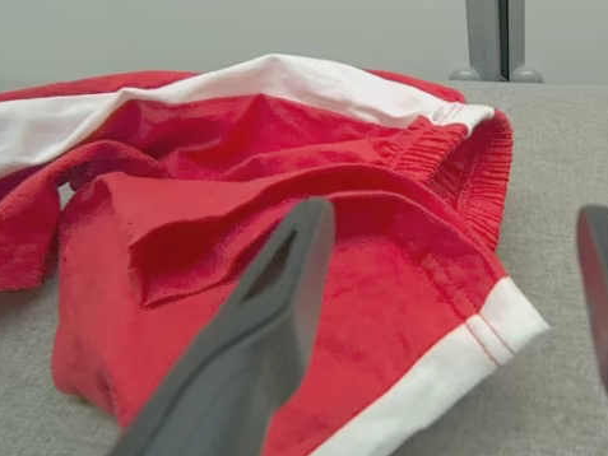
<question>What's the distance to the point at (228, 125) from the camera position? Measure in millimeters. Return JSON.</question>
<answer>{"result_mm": 275}</answer>
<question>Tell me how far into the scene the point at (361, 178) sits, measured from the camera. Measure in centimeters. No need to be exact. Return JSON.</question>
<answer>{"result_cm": 19}</answer>
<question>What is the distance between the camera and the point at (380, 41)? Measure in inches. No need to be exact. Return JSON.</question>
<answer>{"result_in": 28}</answer>
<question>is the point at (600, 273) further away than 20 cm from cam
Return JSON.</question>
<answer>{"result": false}</answer>
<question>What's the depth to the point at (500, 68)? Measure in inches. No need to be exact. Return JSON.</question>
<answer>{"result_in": 27}</answer>
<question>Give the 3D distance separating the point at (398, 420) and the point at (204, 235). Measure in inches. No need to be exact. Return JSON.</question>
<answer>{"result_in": 3}</answer>
